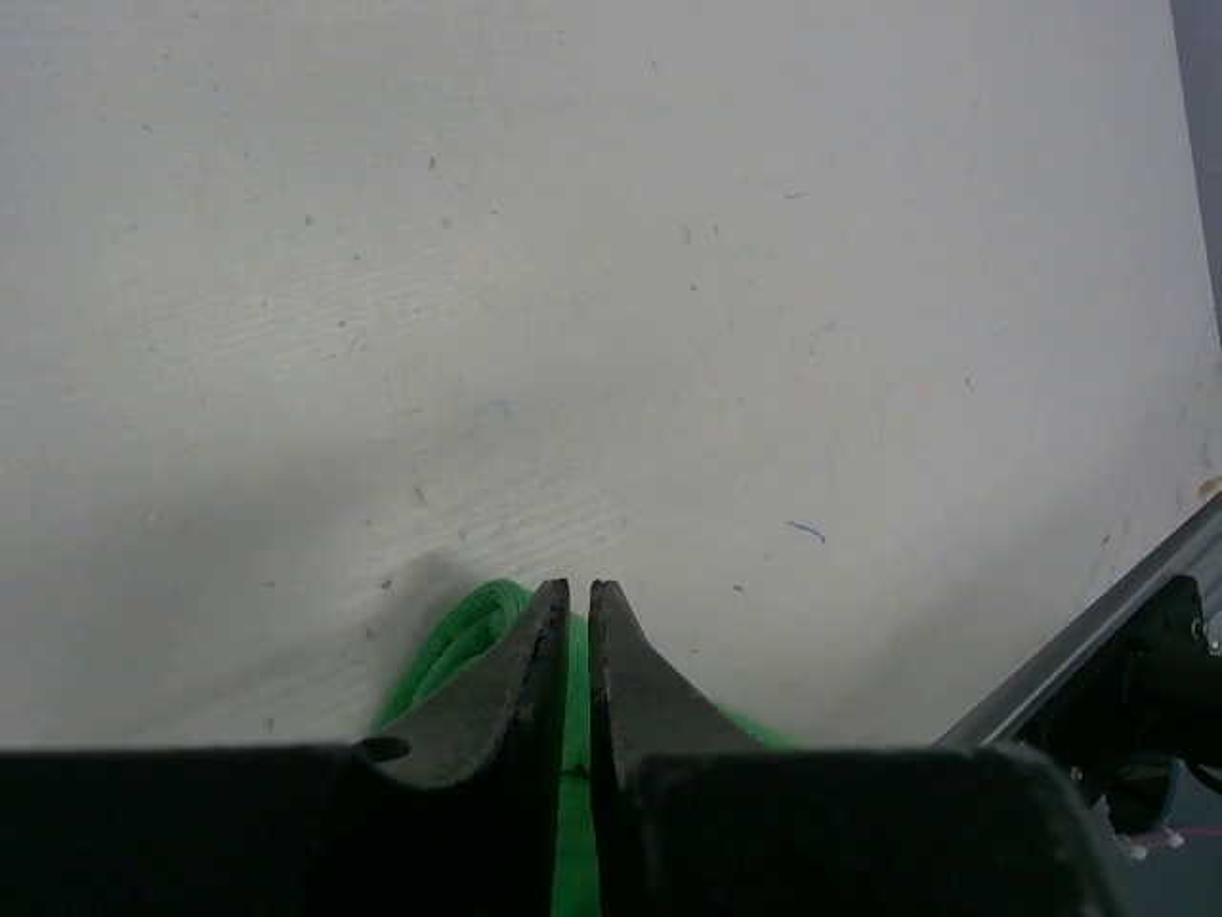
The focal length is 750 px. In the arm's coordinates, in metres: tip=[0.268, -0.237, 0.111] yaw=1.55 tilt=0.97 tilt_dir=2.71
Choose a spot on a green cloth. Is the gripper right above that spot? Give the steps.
Green cloth: at (478, 621)
Going straight down, the gripper lands at: (433, 545)
Gap right in the image ≈ 0.011 m
Gap up in the image ≈ -0.024 m
Image right, in the arm's axes = (cos(yaw), sin(yaw)) = (cos(1.55), sin(1.55)) = (0.021, 1.000)
Image up, in the arm's axes = (-sin(yaw), cos(yaw)) = (-1.000, 0.021)
Move = gap right × image right + gap up × image up = 0.011 × (0.021, 1.000) + (-0.024) × (-1.000, 0.021) = (0.024, 0.010) m
New position = tip + move = (0.268, -0.237) + (0.024, 0.010) = (0.292, -0.227) m
Length of the move = √(0.024² + 0.010²) = 0.026 m
Lined up (within 0.02 m)? 0.026 ≥ 0.02, so no
